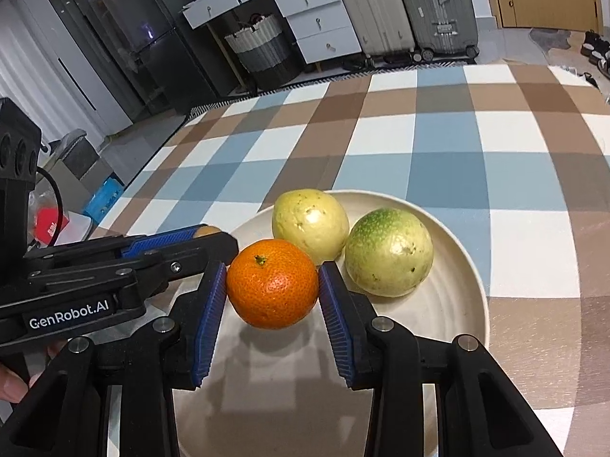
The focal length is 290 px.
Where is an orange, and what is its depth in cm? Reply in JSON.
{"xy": [272, 280], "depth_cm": 11.2}
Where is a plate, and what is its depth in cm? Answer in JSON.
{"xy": [274, 418], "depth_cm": 13.1}
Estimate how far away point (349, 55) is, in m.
1.522
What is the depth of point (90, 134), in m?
3.156
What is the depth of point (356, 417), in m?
0.115
